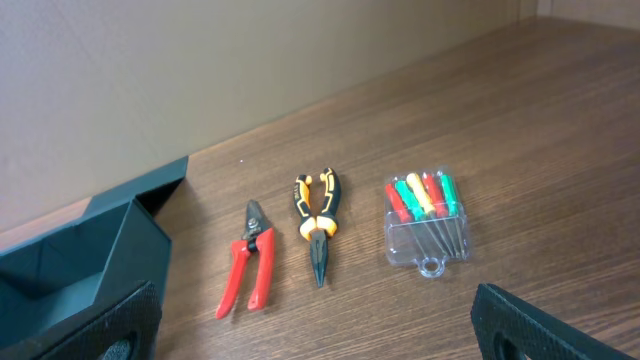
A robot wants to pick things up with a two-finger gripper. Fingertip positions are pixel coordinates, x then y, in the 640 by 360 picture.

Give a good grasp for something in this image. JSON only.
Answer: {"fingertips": [[292, 228], [348, 215]]}

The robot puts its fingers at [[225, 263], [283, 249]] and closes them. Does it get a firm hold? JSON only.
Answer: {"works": true}

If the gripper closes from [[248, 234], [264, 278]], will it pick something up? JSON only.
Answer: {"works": false, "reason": "too_narrow"}

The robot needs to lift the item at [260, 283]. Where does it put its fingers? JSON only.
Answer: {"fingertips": [[222, 263], [286, 251]]}

